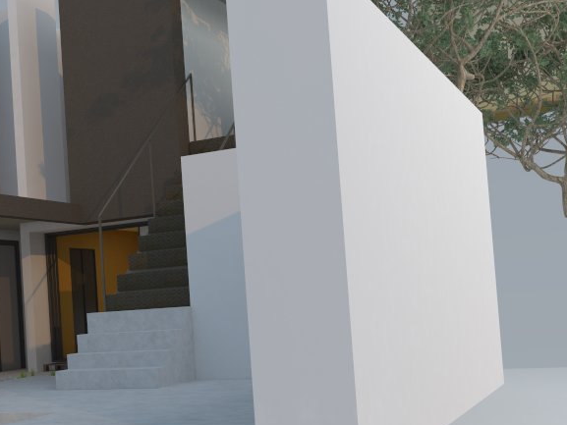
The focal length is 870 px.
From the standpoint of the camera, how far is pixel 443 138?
20.1 feet

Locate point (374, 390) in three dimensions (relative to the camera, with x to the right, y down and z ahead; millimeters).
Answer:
(423, 825, 4036)

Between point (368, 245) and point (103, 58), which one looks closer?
point (368, 245)

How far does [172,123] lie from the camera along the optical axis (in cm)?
1126

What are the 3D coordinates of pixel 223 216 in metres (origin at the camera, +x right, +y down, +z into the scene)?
(-0.59, 0.04, 8.53)

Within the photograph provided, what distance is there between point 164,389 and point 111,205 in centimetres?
439

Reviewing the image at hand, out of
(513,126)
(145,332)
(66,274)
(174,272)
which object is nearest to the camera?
(145,332)

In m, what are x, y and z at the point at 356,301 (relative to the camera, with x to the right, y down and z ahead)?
(0.32, 0.40, 3.90)

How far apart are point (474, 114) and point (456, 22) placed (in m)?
3.16

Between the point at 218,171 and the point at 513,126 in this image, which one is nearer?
the point at 218,171

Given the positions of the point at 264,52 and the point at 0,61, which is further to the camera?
the point at 0,61

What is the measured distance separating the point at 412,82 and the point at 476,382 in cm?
235

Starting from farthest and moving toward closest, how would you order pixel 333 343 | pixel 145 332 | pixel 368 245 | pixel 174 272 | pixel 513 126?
1. pixel 513 126
2. pixel 174 272
3. pixel 145 332
4. pixel 368 245
5. pixel 333 343

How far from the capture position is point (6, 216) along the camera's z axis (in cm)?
1032

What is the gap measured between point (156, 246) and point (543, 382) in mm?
6832

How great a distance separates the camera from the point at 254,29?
406 cm

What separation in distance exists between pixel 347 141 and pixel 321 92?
261 mm

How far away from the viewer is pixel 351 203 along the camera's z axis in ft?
13.1

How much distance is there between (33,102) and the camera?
42.2 ft

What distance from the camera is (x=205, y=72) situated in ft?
40.0

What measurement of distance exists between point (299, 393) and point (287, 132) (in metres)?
1.18

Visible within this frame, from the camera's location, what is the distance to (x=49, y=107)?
1322 centimetres

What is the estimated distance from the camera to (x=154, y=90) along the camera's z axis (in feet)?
37.4
